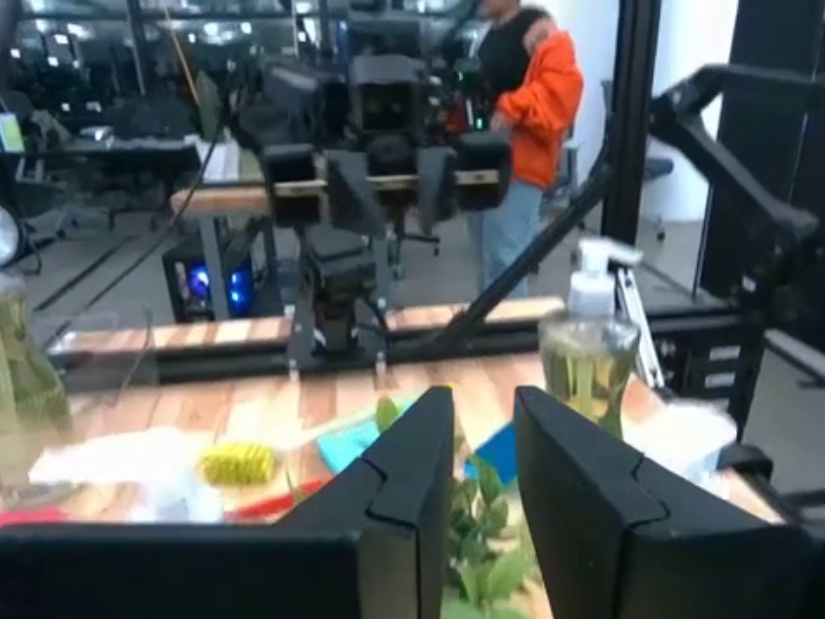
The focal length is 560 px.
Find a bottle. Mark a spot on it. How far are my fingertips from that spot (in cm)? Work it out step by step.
Where the fingertips would meet: at (487, 415), depth ≈ 11.0 cm
Bottle: at (588, 335), depth ≈ 34.6 cm
Ahead = object depth − fingertip depth = 34.6 − 11.0 = 23.6 cm
Right of the fingertips ≈ 8.4 cm
Down from the fingertips ≈ -0.8 cm
Total distance = √(ahead² + right² + down²) = √(23.6² + 8.4² + (-0.8)²) = 25.1 cm
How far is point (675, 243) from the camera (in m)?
3.572
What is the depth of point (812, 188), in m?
2.326
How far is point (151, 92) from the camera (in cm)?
378.4
